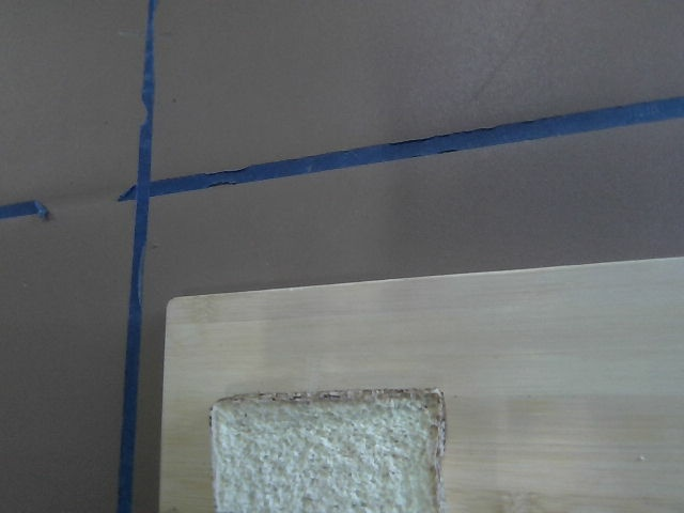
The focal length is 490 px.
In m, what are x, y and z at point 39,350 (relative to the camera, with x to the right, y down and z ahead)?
(-0.198, 0.062, 0.321)

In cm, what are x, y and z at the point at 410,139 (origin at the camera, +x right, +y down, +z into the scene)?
(3.6, -6.2, 26.6)

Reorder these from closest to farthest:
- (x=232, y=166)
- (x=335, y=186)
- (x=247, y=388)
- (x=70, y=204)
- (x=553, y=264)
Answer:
(x=553, y=264), (x=247, y=388), (x=335, y=186), (x=232, y=166), (x=70, y=204)

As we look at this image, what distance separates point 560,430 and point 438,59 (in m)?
0.194

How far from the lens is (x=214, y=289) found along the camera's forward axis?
287 millimetres

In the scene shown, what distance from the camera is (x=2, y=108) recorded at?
1.233ft

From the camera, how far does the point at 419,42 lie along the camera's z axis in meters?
0.275

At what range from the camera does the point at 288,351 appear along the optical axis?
25.1cm

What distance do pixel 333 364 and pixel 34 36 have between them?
352mm

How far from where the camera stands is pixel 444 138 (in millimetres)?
261

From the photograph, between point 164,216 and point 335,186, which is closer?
point 335,186

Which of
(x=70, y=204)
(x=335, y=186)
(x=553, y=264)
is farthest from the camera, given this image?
(x=70, y=204)

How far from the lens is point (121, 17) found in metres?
0.353

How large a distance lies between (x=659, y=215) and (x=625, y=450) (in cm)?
10.3

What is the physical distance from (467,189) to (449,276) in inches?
1.87

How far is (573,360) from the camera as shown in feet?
0.689

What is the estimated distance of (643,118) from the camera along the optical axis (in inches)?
9.09

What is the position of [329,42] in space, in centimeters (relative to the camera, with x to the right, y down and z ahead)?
(-0.8, -12.6, 29.4)

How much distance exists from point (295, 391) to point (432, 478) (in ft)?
0.249

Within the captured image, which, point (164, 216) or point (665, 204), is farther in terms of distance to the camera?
point (164, 216)

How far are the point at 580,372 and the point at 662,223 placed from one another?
3.03 inches

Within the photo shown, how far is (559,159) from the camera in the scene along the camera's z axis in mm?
240

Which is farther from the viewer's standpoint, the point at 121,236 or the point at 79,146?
the point at 79,146
